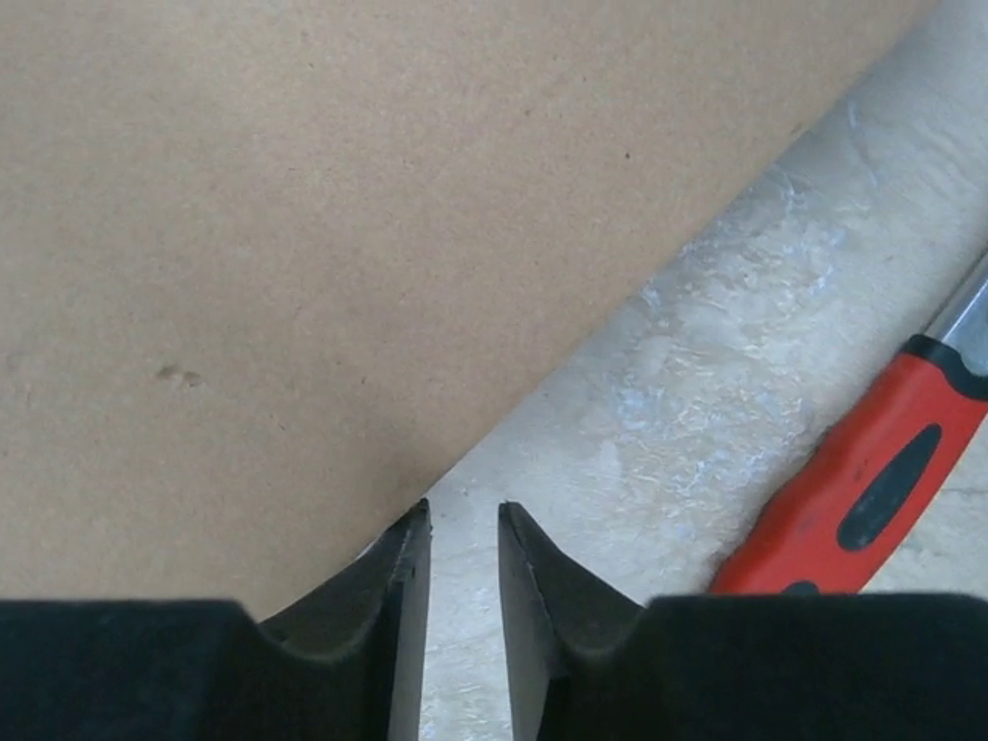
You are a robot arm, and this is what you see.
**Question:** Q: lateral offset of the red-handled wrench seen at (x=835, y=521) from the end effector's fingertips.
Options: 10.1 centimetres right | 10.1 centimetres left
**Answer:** 10.1 centimetres right

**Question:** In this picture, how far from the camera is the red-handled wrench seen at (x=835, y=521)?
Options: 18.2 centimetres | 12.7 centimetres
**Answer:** 18.2 centimetres

